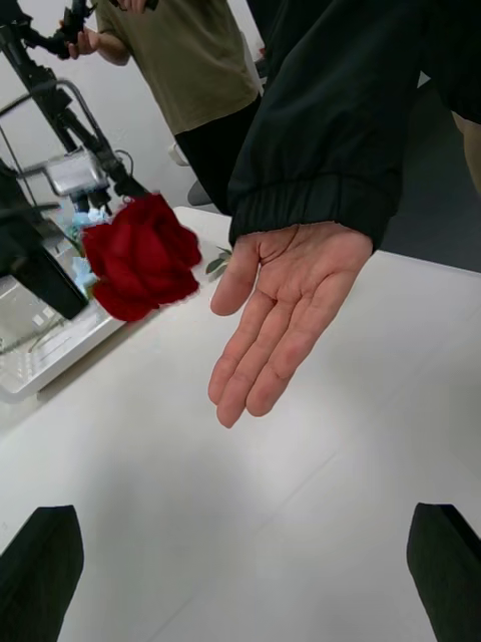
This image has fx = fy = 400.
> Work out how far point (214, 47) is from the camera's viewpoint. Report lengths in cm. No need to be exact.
125 centimetres.
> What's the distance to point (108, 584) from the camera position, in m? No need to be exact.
0.35 metres.
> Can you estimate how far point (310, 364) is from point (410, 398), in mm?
112 millimetres.
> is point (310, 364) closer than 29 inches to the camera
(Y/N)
Y.
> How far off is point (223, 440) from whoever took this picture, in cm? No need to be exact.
40 centimetres.
